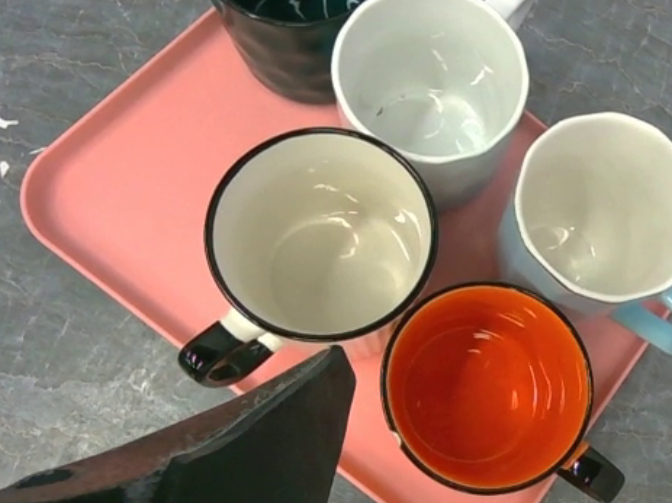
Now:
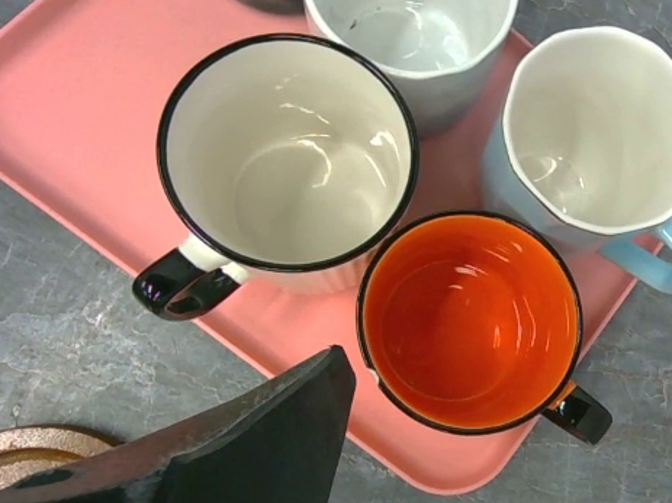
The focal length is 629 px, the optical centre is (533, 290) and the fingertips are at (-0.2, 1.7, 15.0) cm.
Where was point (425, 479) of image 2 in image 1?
out of view
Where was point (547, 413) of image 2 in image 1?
[562, 472]
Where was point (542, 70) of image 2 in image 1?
[551, 151]
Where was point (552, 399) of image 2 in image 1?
[566, 458]
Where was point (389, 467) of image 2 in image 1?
out of view
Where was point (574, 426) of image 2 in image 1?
[587, 485]
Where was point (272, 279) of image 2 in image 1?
[303, 347]
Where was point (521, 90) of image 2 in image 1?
[533, 169]
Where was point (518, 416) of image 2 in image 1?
[535, 475]
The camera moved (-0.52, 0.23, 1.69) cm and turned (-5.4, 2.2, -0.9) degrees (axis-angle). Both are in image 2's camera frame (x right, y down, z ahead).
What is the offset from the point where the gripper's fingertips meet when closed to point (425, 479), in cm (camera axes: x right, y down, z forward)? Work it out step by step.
Same point in image 1: out of view, so can't triangulate
Depth by eye ≈ 31.4 cm
Right of the camera = (x - centre x) * depth / focal length = (425 - 533) * 31.4 / 629 = -5.4 cm
Down from the camera = (y - centre y) * depth / focal length = (479 - 290) * 31.4 / 629 = 9.4 cm
From the fingertips = (right, down, depth) - fingertips = (-5.4, 9.4, 31.4) - (-0.2, 1.7, 15.0) = (-5.2, 7.7, 16.4) cm
Would the fingertips close on that exact spot? no
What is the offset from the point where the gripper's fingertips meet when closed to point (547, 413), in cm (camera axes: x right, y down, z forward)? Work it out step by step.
Same point in image 1: (562, 472)
Lens distortion: small
With the camera's turn undone = (562, 472) rotated by (5.4, -2.2, 0.9) degrees = (535, 409)
Shift in x = 535 - 547 = -12 px
Pixels from centre = 535 - 533 = 2 px
Depth = (focal length * move right - pixels from centre * move ahead) / shift = (629 * (-0.52) - 2 * 1.69) / (-12) = (-327.08 - 3.38) / (-12) = -330.46 / (-12) = 27.5 cm
Right of the camera = (x - centre x) * depth / focal length = (547 - 533) * 27.5 / 629 = 0.6 cm
Down from the camera = (y - centre y) * depth / focal length = (413 - 290) * 27.5 / 629 = 5.4 cm
From the fingertips = (right, down, depth) - fingertips = (0.6, 5.4, 27.5) - (-0.2, 1.7, 15.0) = (0.8, 3.7, 12.5) cm
Would the fingertips close on that exact spot? no
